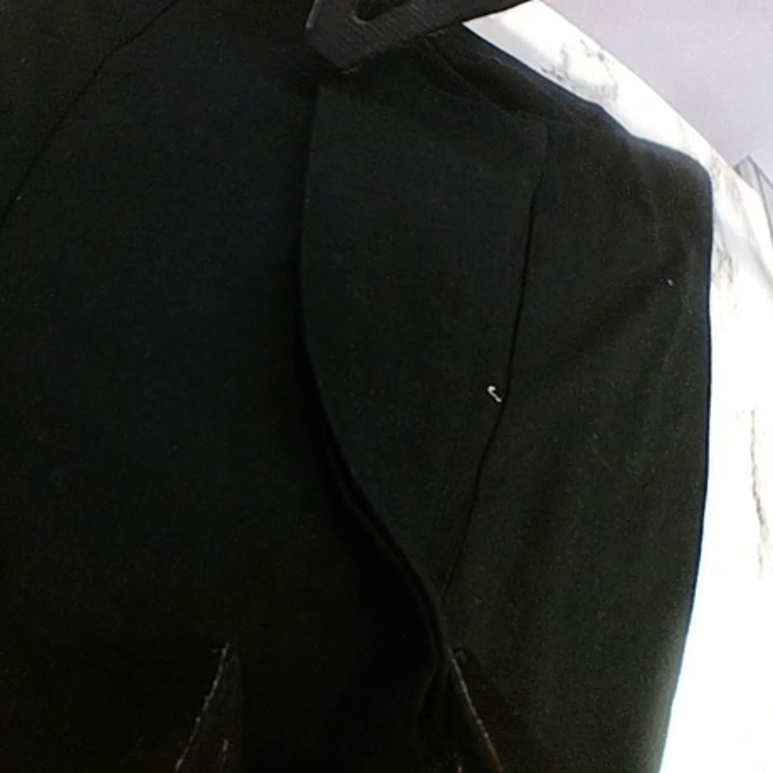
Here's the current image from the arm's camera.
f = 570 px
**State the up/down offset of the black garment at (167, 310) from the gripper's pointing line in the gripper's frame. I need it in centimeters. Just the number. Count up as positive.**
5.1

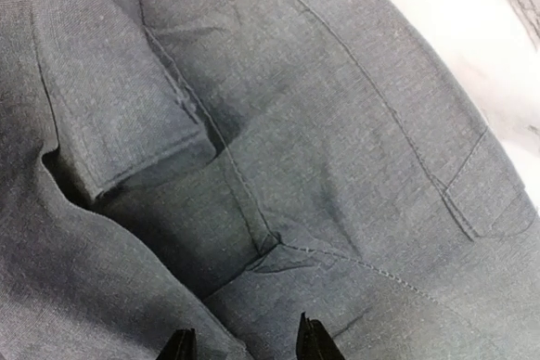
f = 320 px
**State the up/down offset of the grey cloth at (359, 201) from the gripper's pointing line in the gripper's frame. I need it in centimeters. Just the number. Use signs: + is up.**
3.4

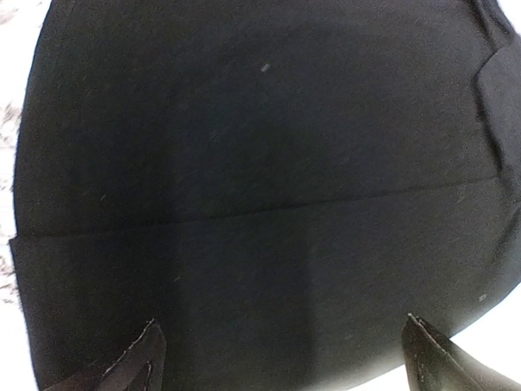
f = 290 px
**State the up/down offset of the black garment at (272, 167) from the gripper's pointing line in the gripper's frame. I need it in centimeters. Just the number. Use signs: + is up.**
2.9

